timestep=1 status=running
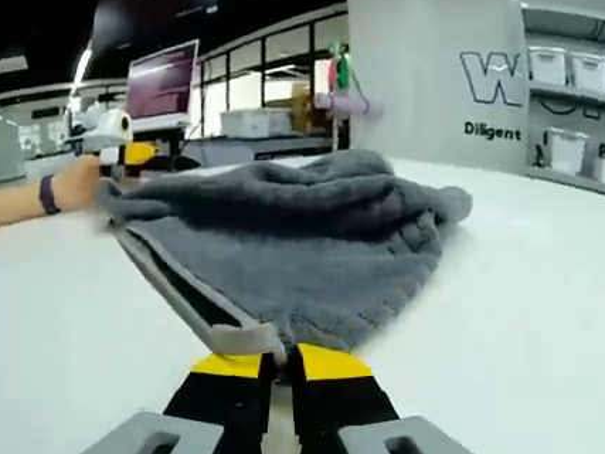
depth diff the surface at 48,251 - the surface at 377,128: -242 centimetres.
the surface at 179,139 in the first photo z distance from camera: 90 centimetres.
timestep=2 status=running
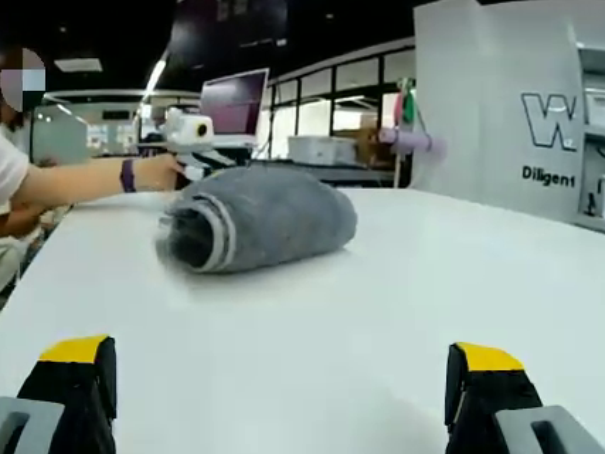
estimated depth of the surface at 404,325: 20 centimetres.
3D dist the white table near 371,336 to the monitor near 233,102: 94 centimetres.
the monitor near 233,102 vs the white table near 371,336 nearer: The white table.
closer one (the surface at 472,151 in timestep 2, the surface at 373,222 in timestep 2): The surface at 373,222 in timestep 2.
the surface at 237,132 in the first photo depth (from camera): 239 centimetres.
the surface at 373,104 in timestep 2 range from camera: 404 centimetres.
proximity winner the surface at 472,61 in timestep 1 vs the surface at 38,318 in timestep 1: The surface at 38,318 in timestep 1.
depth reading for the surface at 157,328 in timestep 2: 17 centimetres.
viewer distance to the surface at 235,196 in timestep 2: 25 centimetres.
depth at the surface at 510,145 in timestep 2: 208 centimetres.
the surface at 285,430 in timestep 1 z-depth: 10 centimetres.
